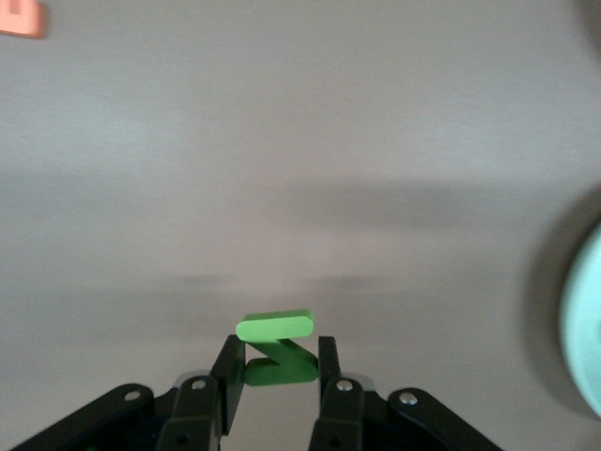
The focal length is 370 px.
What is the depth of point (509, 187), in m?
0.243
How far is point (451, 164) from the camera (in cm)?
23.7
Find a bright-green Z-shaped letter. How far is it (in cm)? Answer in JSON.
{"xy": [275, 347], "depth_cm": 14.9}
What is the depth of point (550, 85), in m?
0.234
